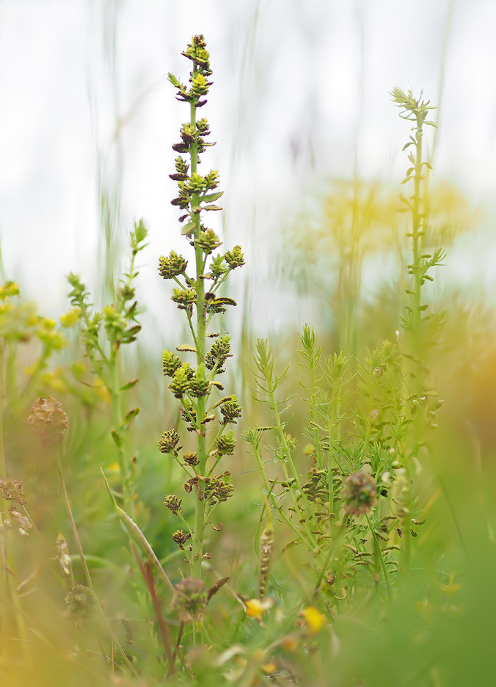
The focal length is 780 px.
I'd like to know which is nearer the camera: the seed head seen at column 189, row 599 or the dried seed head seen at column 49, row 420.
the seed head
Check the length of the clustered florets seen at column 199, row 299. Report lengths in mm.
about 174 mm
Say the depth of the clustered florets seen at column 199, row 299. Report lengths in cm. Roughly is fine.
about 27 cm
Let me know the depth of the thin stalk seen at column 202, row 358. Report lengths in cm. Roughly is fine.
about 26 cm
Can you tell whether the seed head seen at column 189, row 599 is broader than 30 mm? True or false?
false
